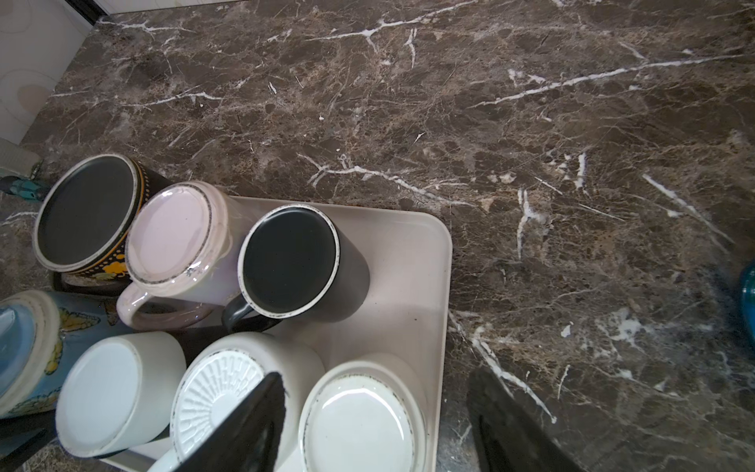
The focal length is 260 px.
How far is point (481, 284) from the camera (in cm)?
25.4
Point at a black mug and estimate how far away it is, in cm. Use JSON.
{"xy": [290, 262], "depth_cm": 19.0}
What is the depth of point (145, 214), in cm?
20.0
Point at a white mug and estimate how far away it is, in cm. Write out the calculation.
Location: (102, 392)
Opposite edges: (105, 338), (134, 445)
Size in pixels = sqrt((134 - 105)^2 + (445 - 338)^2) = 111 px
Physical size ≈ 7.2 cm
Distance from the camera = focal length * physical size / size in pixels = 260 * 7.2 / 111 = 16.9 cm
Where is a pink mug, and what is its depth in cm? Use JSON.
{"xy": [171, 233], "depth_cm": 19.1}
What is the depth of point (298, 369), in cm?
18.8
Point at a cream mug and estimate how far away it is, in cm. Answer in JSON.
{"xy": [359, 417], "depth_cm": 16.3}
